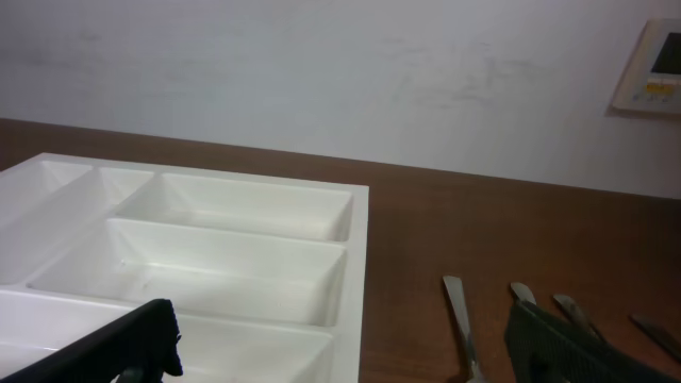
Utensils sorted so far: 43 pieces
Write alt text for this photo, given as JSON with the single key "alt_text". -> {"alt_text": "A white divided tray and several pieces of cutlery on a dark brown wooden surface against a pale wall"}
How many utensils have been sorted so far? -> 43 pieces have been sorted so far.
depth of the wall panel at (x=650, y=65)
No need to be exact. Reply in plain English. -> The wall panel at (x=650, y=65) lies at roughly 487 mm from the camera.
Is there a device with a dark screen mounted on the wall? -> Yes, there is one on the wall at the right.
How far off is pixel (x=368, y=60) from whoever took this picture? No need to be exact. Reply in plain English. -> In camera coordinates, pixel (x=368, y=60) has a depth of 550 mm.
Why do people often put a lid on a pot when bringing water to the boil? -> A lid traps the heat, so the water boils sooner.
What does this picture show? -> A white tray with empty compartments sits on a brown surface beside some utensils, with black gripper fingers at the bottom and a pale wall behind.
Can you tell me whether pixel (x=565, y=342) or pixel (x=667, y=187) is closer to the camera? Reply in plain English. -> Of pixel (x=565, y=342) and pixel (x=667, y=187), the camera is closer to pixel (x=565, y=342).
